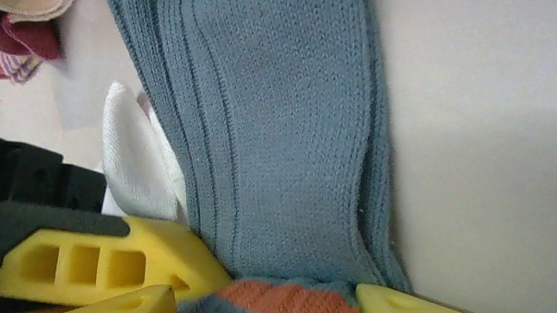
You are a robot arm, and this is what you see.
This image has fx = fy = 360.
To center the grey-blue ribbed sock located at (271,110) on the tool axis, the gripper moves 1 mm to the right and 43 mm up.
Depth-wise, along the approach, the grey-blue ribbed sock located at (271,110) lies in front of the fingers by 28 mm.
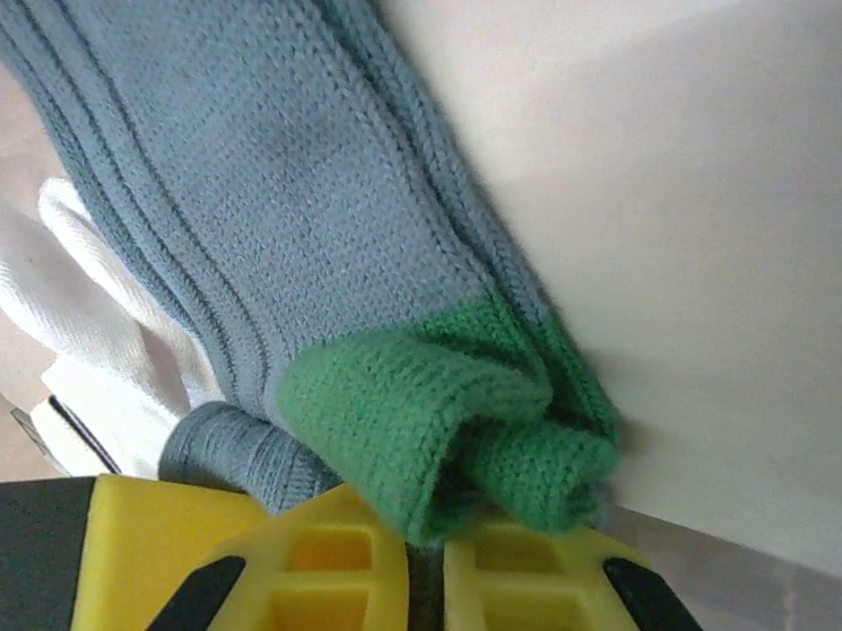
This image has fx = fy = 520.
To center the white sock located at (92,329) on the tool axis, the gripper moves 96 mm to the left and 2 mm up.
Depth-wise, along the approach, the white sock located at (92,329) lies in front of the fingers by 61 mm.
